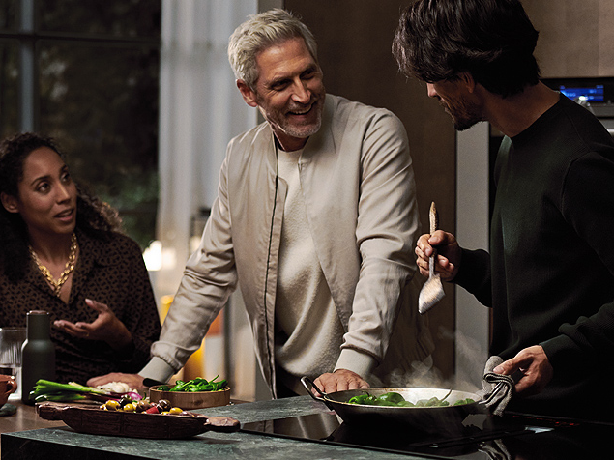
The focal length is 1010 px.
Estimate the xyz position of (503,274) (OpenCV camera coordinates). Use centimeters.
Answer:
(36, 8, 187)

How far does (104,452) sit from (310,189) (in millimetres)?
1137

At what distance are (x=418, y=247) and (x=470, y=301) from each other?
1443 mm

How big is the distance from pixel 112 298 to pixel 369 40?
1.34 metres

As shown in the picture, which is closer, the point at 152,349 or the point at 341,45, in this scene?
the point at 152,349

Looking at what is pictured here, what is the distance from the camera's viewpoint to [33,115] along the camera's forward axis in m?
5.08

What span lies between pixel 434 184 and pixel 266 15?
113 centimetres

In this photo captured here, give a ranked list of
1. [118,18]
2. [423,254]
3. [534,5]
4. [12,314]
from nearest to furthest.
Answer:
[423,254] → [12,314] → [534,5] → [118,18]

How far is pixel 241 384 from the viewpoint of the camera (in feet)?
16.6

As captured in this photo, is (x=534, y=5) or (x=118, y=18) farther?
(x=118, y=18)

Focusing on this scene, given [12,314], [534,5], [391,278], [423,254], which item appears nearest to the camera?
[423,254]

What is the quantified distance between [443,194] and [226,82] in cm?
216

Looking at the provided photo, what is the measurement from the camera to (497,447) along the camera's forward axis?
1.36 meters

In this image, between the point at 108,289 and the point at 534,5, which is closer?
the point at 108,289

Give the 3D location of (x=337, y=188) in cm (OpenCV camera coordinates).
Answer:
(7, -10, 234)

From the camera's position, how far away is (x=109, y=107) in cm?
713

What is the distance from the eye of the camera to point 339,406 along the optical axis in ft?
4.85

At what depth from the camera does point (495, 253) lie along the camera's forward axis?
1886 mm

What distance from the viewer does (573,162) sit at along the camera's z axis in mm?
1624

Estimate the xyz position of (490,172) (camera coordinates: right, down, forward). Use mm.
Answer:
(584, -183, 3237)

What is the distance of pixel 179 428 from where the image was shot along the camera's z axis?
56.2 inches

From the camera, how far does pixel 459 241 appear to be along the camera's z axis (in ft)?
10.7

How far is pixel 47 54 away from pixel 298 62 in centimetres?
509
